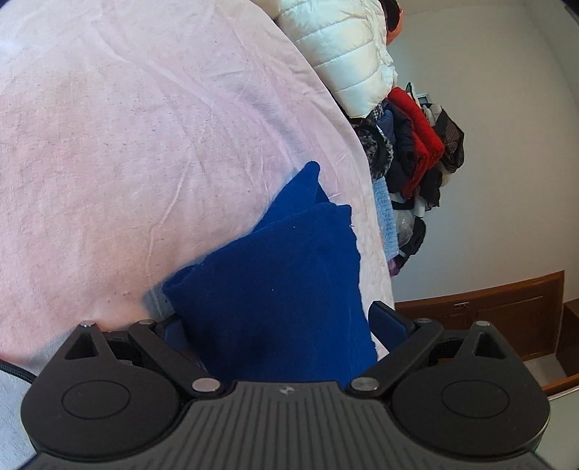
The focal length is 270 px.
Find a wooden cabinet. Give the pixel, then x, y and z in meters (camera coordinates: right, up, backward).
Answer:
(489,311), at (1.735, -0.622, -1.783)

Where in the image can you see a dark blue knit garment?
[275,260]

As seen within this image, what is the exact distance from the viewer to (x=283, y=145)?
0.848ft

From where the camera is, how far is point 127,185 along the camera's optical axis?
0.362 ft

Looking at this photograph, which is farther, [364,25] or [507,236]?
[507,236]

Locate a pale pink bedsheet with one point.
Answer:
(127,163)

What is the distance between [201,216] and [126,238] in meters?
0.05

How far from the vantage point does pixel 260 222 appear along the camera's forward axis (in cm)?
20.1

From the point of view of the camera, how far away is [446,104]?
1.70 meters

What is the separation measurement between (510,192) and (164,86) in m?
2.36

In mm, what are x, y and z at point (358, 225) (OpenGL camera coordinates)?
(119, 23, -443)

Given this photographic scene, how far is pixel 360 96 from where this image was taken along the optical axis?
0.43 meters

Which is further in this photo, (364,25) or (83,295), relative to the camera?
(364,25)

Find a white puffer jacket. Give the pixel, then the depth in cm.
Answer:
(344,47), 37.2 cm

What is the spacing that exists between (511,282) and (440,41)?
214.8 centimetres

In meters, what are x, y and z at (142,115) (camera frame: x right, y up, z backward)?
(-0.077, 0.066, -0.119)

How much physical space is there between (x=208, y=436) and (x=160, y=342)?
46 millimetres

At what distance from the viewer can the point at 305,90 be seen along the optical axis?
340mm

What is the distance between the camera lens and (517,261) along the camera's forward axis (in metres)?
1.63

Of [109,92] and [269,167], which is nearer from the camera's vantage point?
[109,92]

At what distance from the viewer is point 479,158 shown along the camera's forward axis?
65.42 inches
